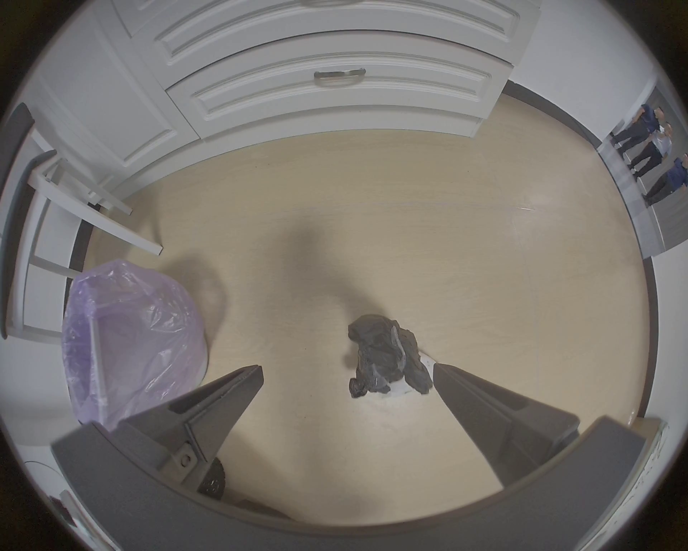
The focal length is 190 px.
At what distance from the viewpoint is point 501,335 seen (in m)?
0.293

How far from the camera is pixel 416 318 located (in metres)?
0.314

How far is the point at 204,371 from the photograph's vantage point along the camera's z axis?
297 millimetres

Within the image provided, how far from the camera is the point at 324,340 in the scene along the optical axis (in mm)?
312

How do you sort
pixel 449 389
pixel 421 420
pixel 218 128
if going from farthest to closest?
pixel 218 128 → pixel 421 420 → pixel 449 389

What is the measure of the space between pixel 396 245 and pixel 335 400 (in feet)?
0.994

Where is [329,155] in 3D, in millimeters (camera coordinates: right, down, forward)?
(-36, -302, 416)

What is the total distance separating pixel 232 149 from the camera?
43.7 centimetres

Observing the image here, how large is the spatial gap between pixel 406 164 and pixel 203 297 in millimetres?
564

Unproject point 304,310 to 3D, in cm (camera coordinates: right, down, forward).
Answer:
(-7.2, 6.1, 32.7)

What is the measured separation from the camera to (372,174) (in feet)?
1.297

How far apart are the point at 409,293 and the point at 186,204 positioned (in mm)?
622

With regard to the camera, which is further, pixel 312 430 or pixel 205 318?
pixel 205 318

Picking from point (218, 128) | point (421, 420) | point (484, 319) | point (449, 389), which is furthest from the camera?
point (218, 128)

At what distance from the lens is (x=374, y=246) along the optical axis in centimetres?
35.0

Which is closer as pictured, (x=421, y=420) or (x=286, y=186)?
(x=421, y=420)

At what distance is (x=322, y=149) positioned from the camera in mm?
422

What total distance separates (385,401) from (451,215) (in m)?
0.392

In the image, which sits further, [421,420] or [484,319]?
[484,319]

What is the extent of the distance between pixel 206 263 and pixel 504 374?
680 mm

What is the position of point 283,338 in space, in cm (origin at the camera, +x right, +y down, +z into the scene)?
(-10.9, 11.3, 31.5)

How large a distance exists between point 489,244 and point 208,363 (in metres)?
0.653

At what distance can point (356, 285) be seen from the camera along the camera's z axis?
333 mm
